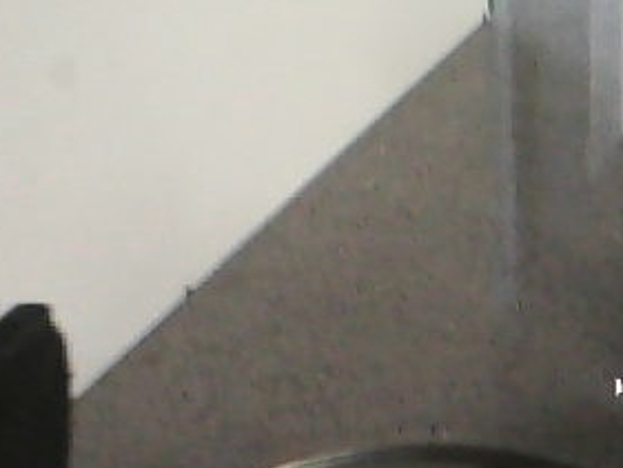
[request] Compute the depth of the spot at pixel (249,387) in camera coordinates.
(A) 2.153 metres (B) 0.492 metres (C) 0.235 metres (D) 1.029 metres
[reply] (B)
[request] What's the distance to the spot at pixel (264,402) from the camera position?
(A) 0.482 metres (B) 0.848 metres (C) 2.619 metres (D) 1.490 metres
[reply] (A)
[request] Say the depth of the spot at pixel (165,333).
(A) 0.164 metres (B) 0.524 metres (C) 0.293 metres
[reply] (B)
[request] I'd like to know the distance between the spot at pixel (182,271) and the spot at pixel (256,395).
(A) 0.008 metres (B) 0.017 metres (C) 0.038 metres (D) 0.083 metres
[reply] (D)
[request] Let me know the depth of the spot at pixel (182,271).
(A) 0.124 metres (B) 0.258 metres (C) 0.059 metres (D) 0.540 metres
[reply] (D)
